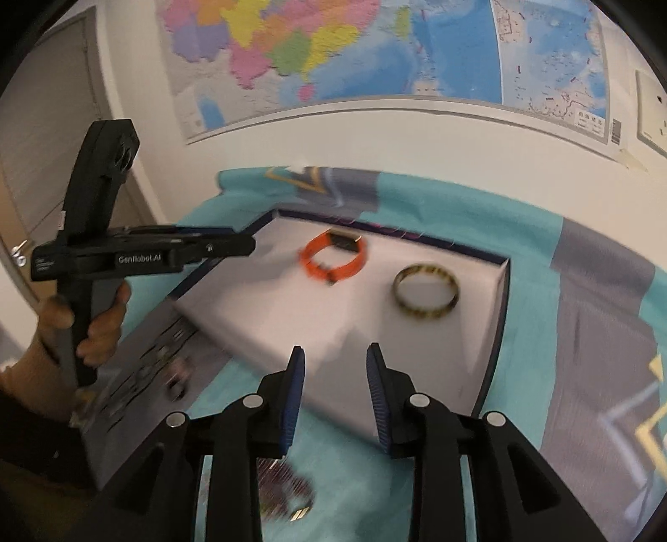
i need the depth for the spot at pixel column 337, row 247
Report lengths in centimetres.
28.9 centimetres
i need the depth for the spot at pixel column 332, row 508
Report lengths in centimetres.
10.7 centimetres
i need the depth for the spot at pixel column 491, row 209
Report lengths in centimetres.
26.4 centimetres
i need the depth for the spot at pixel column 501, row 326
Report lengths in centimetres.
15.1 centimetres
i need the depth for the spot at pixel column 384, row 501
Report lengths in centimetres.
10.5 centimetres
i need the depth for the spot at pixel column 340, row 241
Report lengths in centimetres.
28.2 centimetres
